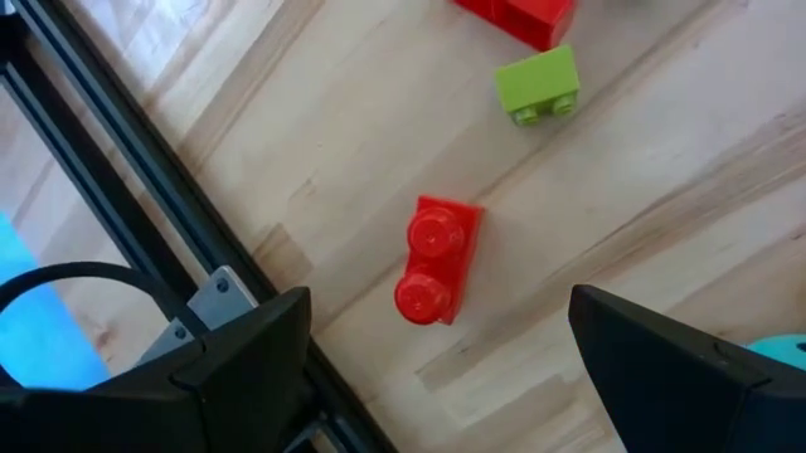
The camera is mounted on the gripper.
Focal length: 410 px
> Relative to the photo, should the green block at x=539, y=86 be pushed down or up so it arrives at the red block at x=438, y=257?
down
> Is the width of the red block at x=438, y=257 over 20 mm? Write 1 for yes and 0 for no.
1
